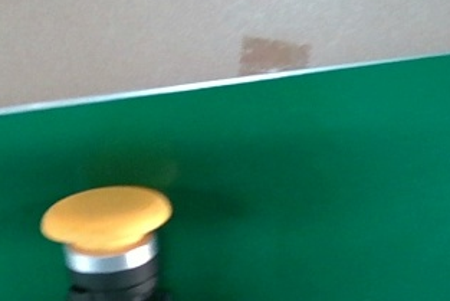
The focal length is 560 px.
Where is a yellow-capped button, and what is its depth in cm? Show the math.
Pixel: (105, 221)
Edges: (42, 220), (166, 220)
Size in pixels = 166 − 42 = 124 px
True size ≈ 3.8 cm
Distance = focal length × true size ÷ size in pixels = 560 × 3.8 ÷ 124 = 17.2 cm
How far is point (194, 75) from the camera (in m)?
0.25
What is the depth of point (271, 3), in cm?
23.6
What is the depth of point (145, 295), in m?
0.18
